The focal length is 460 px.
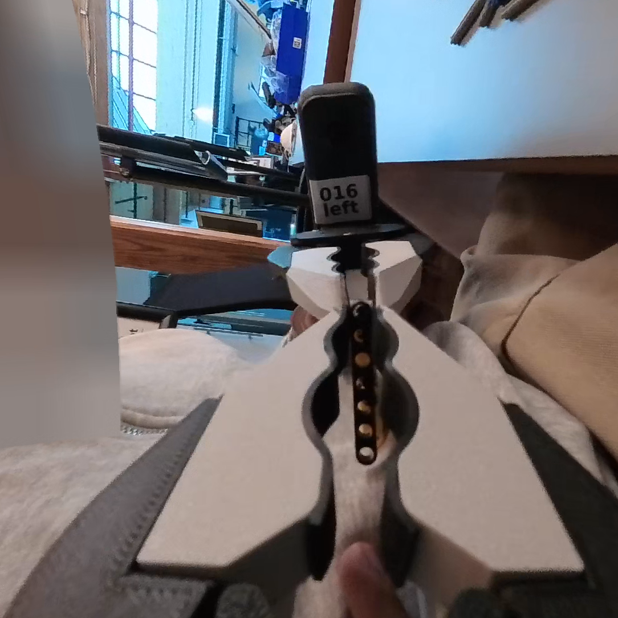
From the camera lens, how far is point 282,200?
96.8 centimetres

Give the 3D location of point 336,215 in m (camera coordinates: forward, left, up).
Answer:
(0.315, -0.022, 0.061)

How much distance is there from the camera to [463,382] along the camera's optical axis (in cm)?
9.5

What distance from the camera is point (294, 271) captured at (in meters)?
0.22

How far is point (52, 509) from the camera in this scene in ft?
0.57

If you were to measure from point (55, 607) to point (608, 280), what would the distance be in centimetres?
18.2

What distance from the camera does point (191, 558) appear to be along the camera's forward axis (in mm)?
64

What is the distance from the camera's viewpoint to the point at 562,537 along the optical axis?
0.199 ft

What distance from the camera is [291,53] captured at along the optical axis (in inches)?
77.02

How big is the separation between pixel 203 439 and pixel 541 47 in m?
0.18

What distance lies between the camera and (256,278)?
4.483 ft

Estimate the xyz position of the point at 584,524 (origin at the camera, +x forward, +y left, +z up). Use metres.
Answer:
(0.062, -0.042, -0.033)

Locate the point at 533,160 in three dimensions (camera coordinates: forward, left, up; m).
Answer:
(0.170, -0.086, 0.056)

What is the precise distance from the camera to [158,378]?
11.11 inches
